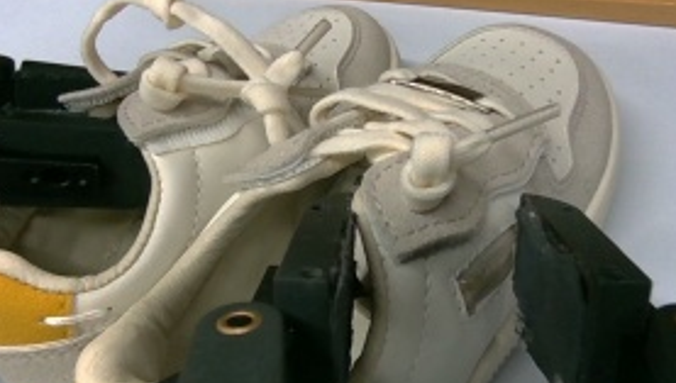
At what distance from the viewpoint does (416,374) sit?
8.3 cm

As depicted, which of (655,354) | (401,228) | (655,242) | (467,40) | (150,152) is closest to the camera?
(655,354)

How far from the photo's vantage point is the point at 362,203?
8.6 cm

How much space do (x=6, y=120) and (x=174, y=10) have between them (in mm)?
55

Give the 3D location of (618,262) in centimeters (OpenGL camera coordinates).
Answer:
(3.8, -1.0, -6.9)

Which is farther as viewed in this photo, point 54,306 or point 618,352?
point 54,306

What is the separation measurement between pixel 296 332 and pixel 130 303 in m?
0.041

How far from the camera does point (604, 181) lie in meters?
0.127

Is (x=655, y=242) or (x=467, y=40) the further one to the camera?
(x=467, y=40)

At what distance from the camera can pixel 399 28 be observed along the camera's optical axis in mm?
237

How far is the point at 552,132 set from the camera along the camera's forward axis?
12.4 centimetres

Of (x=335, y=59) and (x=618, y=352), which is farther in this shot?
(x=335, y=59)

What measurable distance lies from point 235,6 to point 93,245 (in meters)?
0.202

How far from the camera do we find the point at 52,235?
0.419 feet

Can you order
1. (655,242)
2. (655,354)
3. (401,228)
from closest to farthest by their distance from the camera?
(655,354)
(401,228)
(655,242)

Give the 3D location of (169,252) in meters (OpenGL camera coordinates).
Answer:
(-0.030, -0.011, -0.099)

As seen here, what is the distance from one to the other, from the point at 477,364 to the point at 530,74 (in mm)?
83

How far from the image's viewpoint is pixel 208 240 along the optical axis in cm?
9.8

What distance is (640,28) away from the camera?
191 mm

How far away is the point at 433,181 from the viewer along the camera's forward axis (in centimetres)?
8.2

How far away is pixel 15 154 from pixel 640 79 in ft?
0.601

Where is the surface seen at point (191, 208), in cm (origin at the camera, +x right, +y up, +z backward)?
(-2.7, -0.3, -10.2)

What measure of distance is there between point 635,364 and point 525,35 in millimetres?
113
